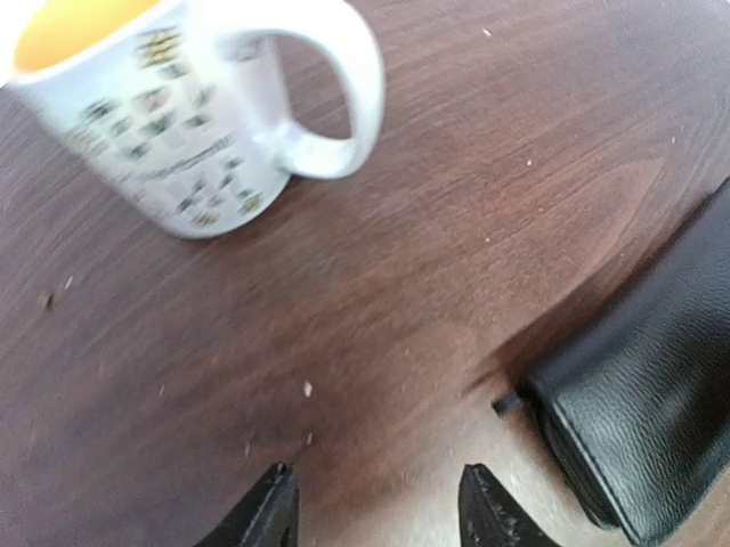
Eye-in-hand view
Q1. gripper to the white patterned mug move?? left right up down fwd back
Answer in millimeters. Digits only. Use signs: + is right and down and forward.
A1. [-60, -100, +37]

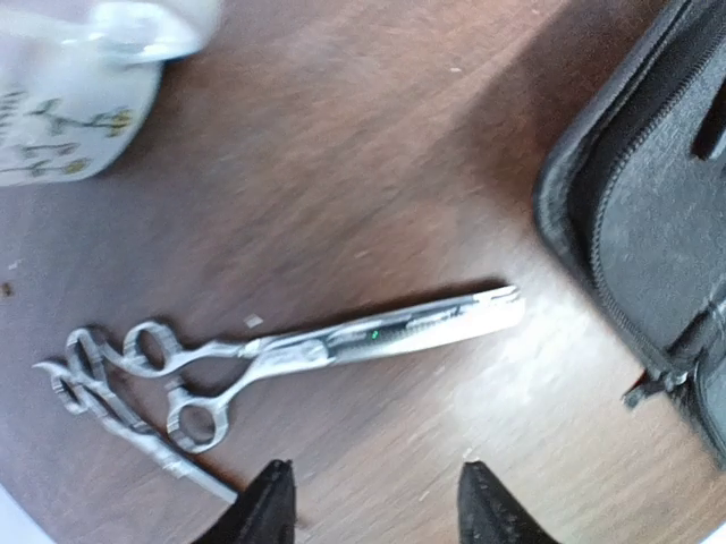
Q2. gripper to the mug move?? left right up down fwd back
Answer in millimeters. Digits only. Count right and down and forward as positive.
A2. [-80, -113, +24]

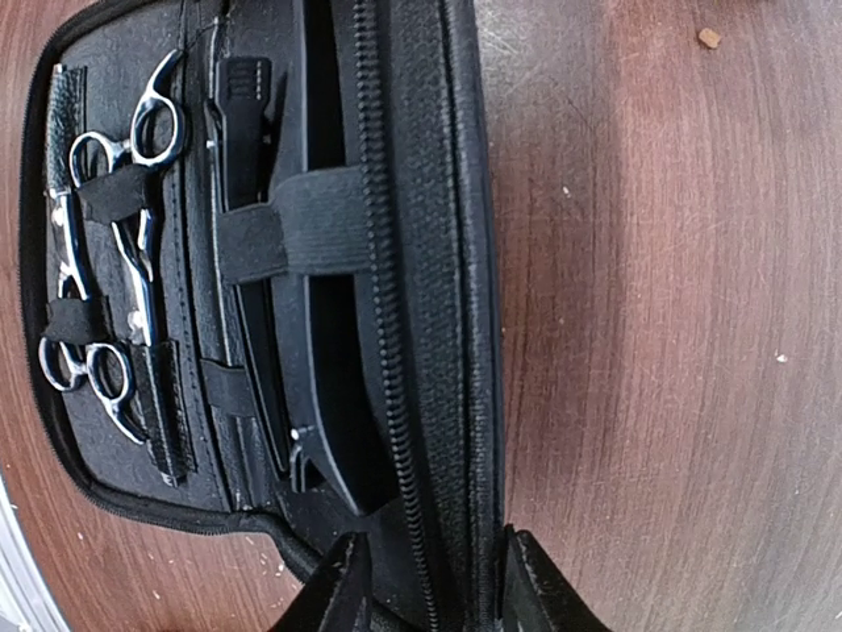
Q3. gripper to the black case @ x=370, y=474 move?? left right up down fwd back
Answer in millimeters. Digits only. Count right and down and forward as positive.
A3. [-14, -21, +5]

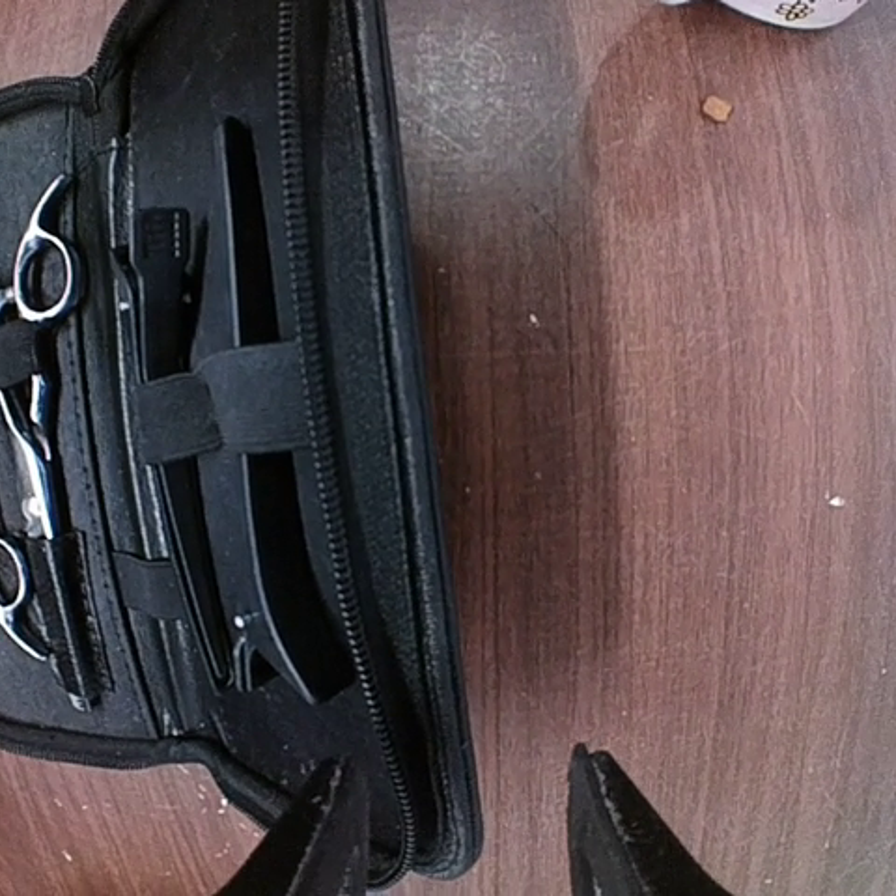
Q4. gripper to the black case @ x=247, y=112 move?? left right up down fwd back
Answer in millimeters. Digits only. Positive means right and down and forward.
A4. [-43, -103, +61]

